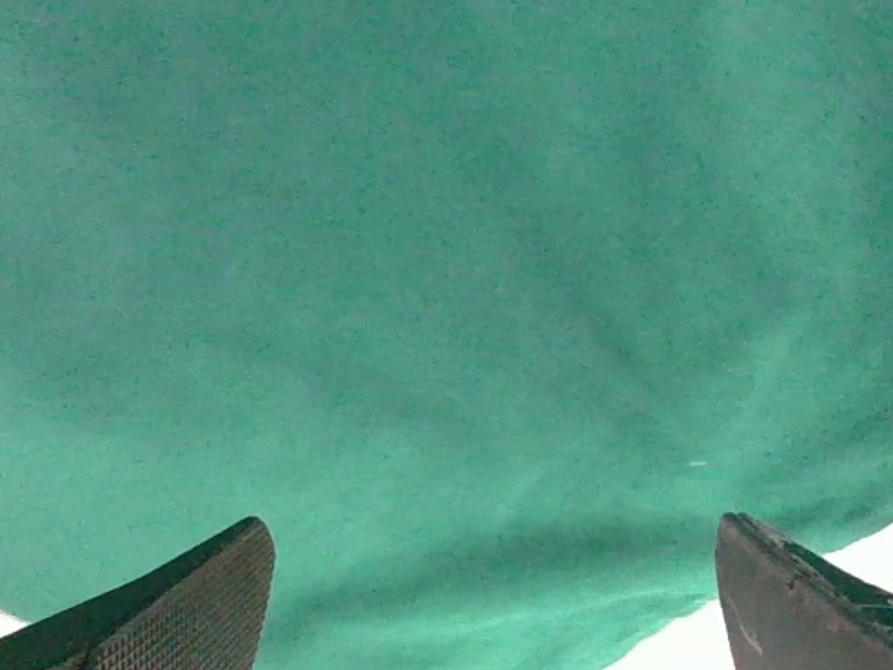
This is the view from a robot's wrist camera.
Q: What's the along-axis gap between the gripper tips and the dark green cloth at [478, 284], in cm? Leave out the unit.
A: 3.1
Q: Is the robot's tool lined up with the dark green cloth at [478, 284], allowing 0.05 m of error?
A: Yep
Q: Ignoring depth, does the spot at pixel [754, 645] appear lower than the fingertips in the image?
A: Yep
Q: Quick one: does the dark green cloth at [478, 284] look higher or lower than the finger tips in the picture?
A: Higher
